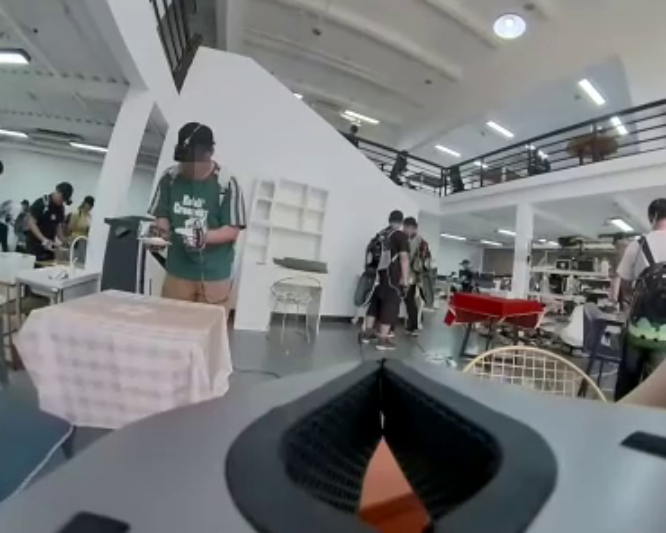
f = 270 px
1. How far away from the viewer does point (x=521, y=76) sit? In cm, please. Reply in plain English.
The camera is separated from point (x=521, y=76) by 332.4 cm.
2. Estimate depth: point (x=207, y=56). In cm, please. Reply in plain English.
The range from the camera to point (x=207, y=56) is 289.0 cm.
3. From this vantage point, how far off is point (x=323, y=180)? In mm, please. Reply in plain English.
The distance from the camera to point (x=323, y=180) is 3767 mm.
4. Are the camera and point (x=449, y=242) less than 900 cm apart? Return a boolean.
True
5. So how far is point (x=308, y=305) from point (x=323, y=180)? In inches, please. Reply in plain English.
As the crow flies, point (x=308, y=305) to point (x=323, y=180) is 68.6 in.
